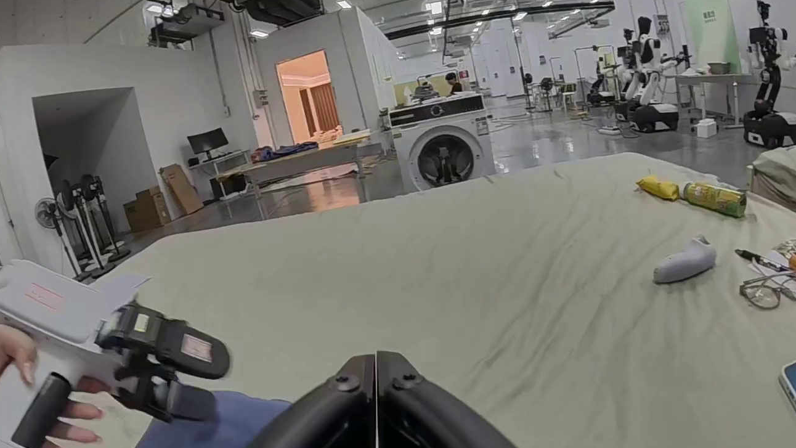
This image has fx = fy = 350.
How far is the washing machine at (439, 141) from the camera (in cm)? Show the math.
Physical size ≈ 59.3 cm
Edge pixels: (395, 152), (489, 130)
Apparent size = √((489 − 395)² + (152 − 130)²) = 97 px
Distance from the camera = focal length × physical size ÷ apparent size = 350 × 59.3 ÷ 97 = 214.0 cm
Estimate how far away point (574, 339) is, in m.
0.371
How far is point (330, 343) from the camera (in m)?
0.489
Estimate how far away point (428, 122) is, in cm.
206.7
